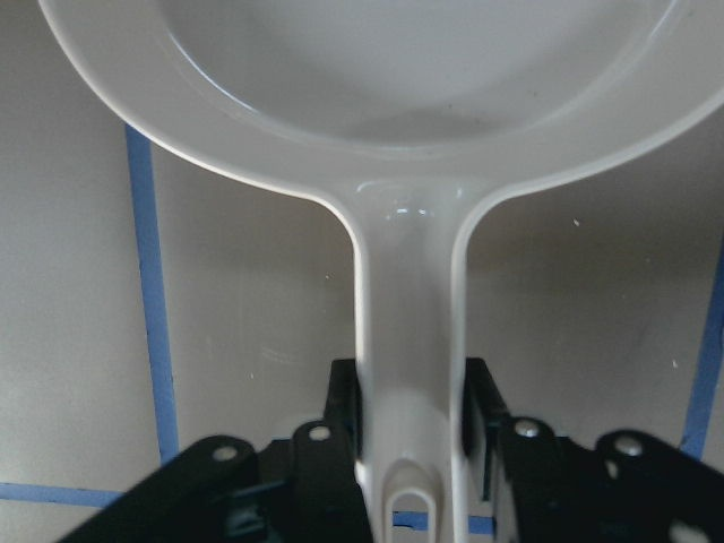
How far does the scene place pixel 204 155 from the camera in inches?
5.94

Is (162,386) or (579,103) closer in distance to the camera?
(579,103)

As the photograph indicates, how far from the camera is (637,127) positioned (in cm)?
15.2

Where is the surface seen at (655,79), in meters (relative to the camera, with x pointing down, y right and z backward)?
(-0.059, 0.089, -0.164)

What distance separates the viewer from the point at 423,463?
15.2cm

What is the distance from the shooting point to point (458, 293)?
0.151 m

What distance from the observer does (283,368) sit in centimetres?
23.1

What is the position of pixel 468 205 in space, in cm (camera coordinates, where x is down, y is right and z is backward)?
(-1.8, 2.8, -15.0)

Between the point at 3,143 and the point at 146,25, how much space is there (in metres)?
0.089

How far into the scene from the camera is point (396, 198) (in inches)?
6.11

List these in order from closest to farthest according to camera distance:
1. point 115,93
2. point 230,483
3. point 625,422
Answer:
1. point 230,483
2. point 115,93
3. point 625,422

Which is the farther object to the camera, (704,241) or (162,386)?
(162,386)

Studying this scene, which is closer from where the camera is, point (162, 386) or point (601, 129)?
point (601, 129)

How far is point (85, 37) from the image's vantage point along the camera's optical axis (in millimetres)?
150

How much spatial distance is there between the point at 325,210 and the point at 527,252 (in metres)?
0.083

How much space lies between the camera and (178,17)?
0.182m

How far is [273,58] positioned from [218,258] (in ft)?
0.271

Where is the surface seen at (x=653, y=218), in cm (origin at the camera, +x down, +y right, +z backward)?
(-2.0, 11.1, -20.7)

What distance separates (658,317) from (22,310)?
0.272 m

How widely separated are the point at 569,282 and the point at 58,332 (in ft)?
0.724

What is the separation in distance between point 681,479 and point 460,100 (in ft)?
0.457

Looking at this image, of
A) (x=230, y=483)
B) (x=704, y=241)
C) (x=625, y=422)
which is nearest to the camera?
(x=230, y=483)

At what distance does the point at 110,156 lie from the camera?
8.36 inches
